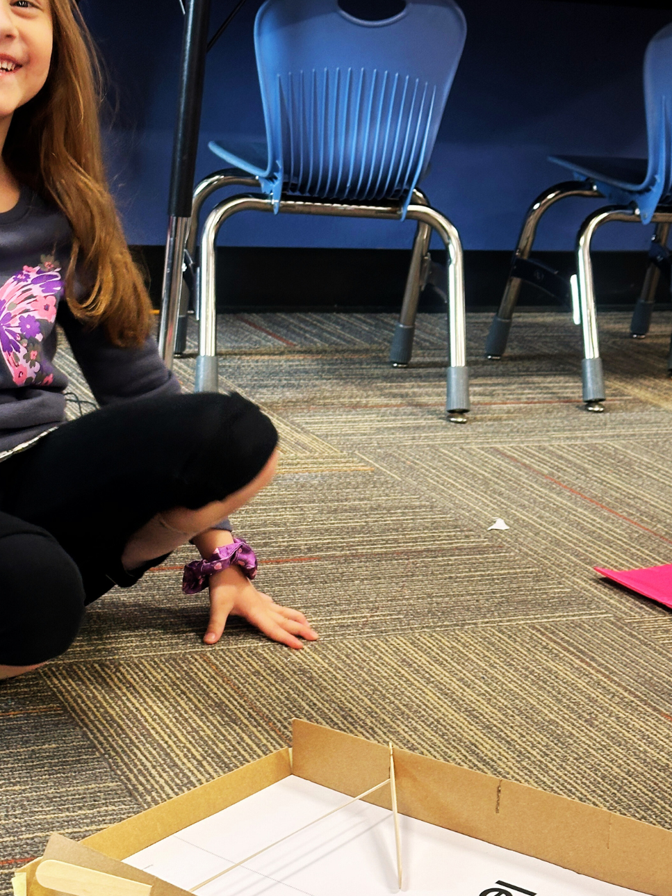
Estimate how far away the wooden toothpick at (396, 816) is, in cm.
86.8
